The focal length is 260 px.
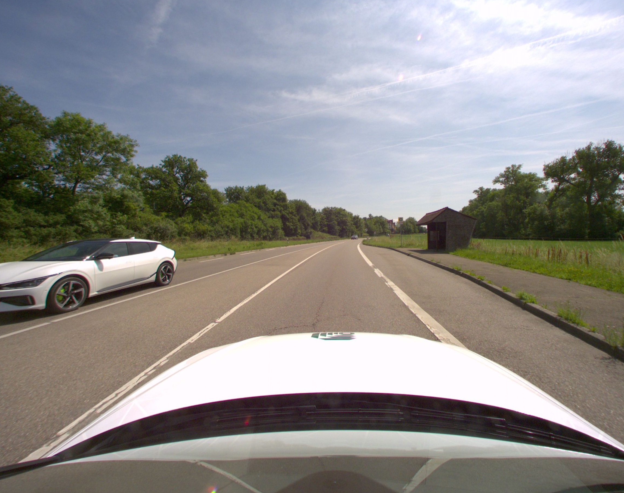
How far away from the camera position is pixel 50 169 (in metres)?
21.5

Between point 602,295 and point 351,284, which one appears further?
point 351,284

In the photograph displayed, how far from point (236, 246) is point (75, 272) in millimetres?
23606

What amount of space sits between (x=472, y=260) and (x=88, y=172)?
27.9 m

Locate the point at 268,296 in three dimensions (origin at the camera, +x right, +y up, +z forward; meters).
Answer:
(-1.09, -1.25, 6.90)

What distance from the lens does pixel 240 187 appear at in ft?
171

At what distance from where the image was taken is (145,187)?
3558 centimetres

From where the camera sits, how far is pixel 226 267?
13898mm

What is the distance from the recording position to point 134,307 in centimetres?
624

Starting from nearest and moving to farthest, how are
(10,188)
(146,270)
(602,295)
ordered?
(602,295) < (146,270) < (10,188)

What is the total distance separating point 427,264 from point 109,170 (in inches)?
1167

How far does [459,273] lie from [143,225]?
1074 inches

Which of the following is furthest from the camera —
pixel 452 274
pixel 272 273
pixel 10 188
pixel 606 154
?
pixel 606 154

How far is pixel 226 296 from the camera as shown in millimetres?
7033

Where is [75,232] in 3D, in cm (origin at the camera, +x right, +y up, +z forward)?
(-1800, 112, 2144)

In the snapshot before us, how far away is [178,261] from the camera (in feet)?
32.0

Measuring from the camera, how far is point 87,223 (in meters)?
21.6

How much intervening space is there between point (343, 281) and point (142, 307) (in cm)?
547

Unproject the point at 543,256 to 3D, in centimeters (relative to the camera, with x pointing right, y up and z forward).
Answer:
(1017, -44, 1097)

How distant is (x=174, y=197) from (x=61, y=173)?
41.7ft

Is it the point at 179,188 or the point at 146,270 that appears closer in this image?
the point at 146,270

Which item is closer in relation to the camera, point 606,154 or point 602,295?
point 602,295

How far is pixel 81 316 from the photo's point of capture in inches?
223
